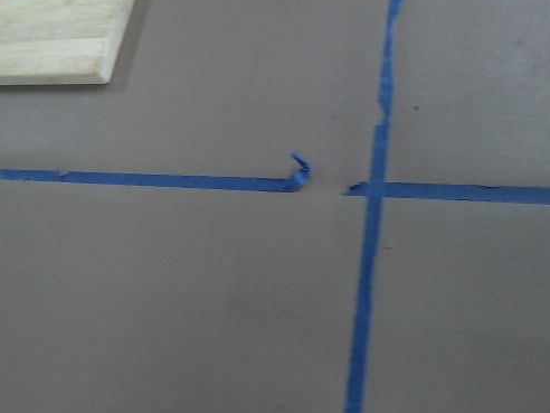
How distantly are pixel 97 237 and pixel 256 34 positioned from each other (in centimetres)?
20.3

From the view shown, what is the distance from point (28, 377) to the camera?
0.379m

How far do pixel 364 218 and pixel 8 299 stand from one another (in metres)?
0.290

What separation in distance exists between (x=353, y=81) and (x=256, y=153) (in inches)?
3.38

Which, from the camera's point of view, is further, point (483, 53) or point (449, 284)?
point (483, 53)

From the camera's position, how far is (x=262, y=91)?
39.1 cm

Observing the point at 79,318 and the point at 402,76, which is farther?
the point at 79,318

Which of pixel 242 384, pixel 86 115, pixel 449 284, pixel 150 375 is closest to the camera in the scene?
pixel 449 284

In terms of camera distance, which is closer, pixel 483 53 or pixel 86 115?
pixel 483 53

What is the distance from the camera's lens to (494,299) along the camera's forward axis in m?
0.296

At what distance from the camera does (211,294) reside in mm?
352

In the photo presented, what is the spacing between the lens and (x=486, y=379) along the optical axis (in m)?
0.285

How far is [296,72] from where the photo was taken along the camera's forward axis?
386 millimetres

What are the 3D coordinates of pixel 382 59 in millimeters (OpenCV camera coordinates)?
(75, -103, 365)

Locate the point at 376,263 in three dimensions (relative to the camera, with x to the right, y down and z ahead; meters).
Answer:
(0.062, 0.035, 0.323)

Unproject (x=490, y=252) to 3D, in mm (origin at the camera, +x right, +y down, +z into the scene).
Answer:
(124, 26, 304)

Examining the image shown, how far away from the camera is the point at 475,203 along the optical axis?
315 millimetres

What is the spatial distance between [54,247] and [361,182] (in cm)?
24.9

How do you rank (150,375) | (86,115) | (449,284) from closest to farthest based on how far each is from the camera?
(449,284) → (150,375) → (86,115)

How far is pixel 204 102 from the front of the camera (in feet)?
1.329

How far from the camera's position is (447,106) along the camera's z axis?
0.340 meters

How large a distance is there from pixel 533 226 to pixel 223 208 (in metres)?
0.197

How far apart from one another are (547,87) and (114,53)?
1.102ft
